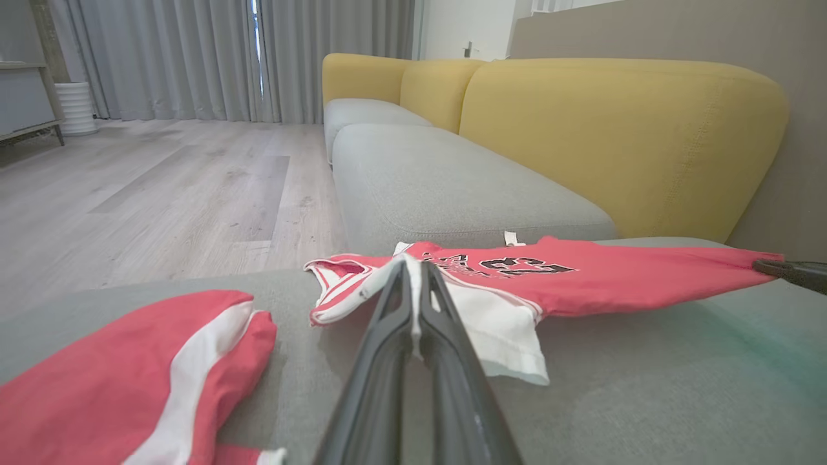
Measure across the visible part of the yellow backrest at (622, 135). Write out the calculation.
Actual size ≈ 44.0 cm
Edges: (618, 230), (626, 59)
Apparent size = √((626 − 618)² + (230 − 59)²) = 171 px
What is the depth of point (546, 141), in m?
0.99
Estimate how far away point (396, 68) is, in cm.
243.3
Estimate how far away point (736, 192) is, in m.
0.68
